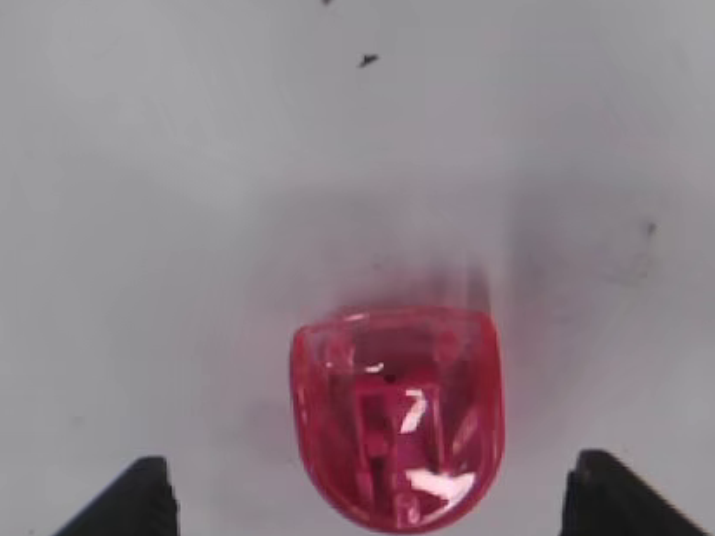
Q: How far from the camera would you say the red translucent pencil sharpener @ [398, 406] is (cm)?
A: 14.5cm
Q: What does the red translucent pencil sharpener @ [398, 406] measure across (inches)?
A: 1.4in
